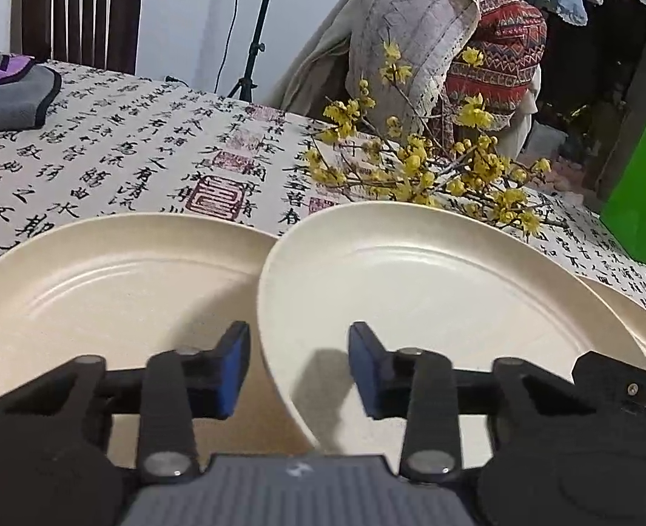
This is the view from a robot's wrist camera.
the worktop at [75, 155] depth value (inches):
11.7
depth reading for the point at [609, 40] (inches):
101.4
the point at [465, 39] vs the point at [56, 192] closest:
point at [56, 192]
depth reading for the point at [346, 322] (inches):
7.4
